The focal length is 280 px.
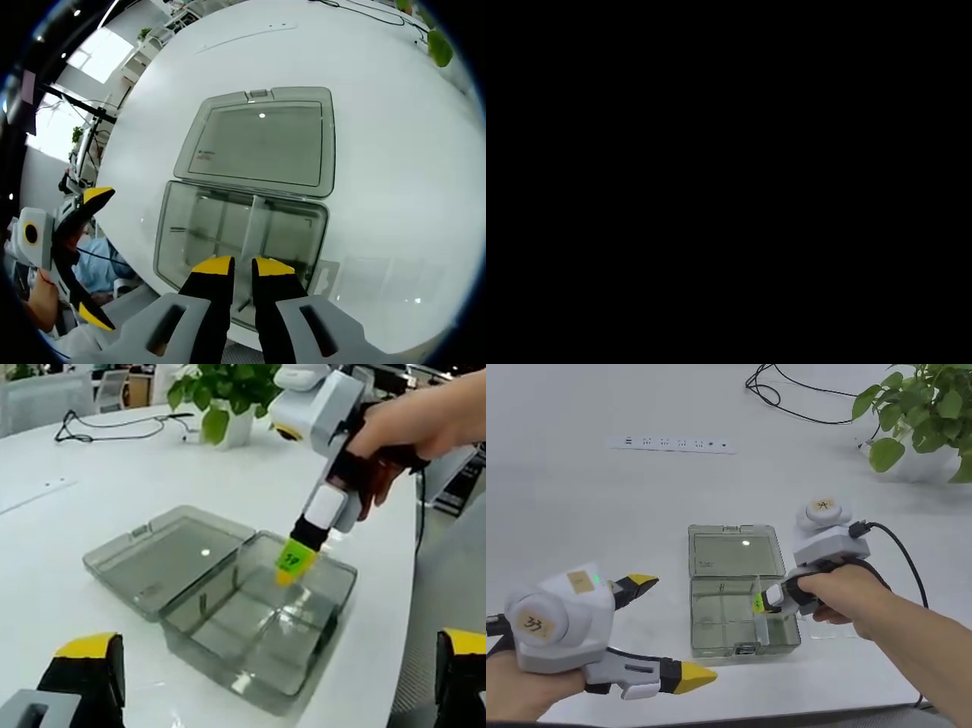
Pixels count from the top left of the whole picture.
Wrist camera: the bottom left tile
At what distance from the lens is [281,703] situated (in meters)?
0.189

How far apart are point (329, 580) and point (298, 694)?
0.482 feet

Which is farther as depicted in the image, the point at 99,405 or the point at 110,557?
the point at 99,405

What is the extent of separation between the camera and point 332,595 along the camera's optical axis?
11.00 inches

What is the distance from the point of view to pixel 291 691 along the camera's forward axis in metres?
0.154

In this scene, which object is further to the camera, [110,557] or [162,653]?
[110,557]

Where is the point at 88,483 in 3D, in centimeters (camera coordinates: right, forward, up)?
(-28.6, 44.4, 10.5)

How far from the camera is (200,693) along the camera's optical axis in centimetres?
19.1

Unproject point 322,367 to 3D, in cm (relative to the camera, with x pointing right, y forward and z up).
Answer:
(5.9, 17.7, 13.9)

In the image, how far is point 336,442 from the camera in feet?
0.607

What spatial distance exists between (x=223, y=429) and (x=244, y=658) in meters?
0.556

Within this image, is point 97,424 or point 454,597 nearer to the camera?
point 454,597

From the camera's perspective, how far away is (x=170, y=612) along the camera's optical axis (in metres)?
0.211

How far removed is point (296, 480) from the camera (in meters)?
0.563

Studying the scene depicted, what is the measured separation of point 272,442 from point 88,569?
0.708 meters

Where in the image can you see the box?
(232, 608)

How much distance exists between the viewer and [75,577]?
26.5 cm

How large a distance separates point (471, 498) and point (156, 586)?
3095mm
